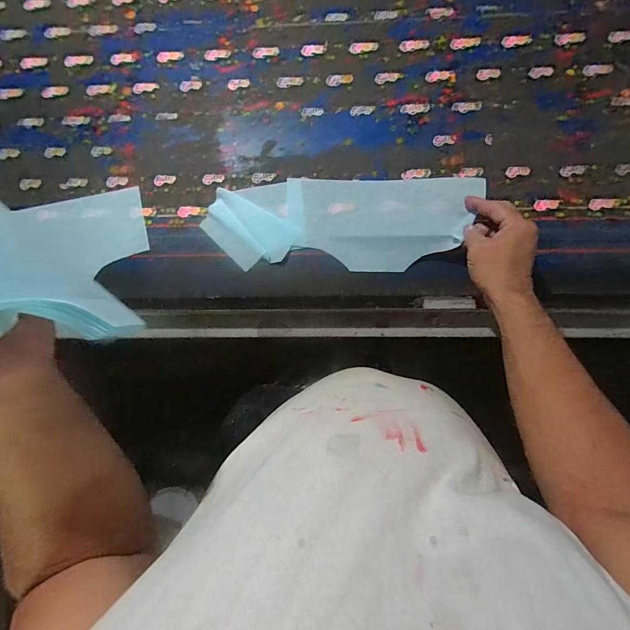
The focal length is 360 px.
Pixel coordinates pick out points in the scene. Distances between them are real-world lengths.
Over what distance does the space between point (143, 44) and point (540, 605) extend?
82.0cm

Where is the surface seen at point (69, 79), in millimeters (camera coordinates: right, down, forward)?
(-399, -384, 586)

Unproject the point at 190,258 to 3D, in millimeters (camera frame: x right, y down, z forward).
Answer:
(-191, -87, 553)

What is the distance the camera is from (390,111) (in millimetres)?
554

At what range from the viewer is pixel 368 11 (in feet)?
1.87

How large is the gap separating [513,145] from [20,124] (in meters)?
0.78

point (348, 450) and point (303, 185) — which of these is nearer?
point (348, 450)

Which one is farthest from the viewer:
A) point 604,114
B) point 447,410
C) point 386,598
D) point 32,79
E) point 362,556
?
point 32,79

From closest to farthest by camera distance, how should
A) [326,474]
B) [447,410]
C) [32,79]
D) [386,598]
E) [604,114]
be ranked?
[386,598] → [326,474] → [447,410] → [604,114] → [32,79]

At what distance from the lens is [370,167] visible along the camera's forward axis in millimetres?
551

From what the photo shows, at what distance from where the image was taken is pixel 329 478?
0.28 m

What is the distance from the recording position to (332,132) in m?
0.56

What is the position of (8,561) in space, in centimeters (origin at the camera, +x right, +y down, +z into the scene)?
(-24.4, 19.6, 28.8)

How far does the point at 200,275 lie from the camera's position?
1.810ft

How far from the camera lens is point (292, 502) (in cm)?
25.7

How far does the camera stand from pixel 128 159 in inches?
22.39

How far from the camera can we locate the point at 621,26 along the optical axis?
54.3cm

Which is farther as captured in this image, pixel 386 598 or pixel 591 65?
pixel 591 65

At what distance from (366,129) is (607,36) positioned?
1.260 feet

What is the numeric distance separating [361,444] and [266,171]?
0.43m

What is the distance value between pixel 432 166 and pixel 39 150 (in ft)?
2.04

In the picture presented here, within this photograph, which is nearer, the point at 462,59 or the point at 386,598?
the point at 386,598

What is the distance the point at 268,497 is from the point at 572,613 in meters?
0.19
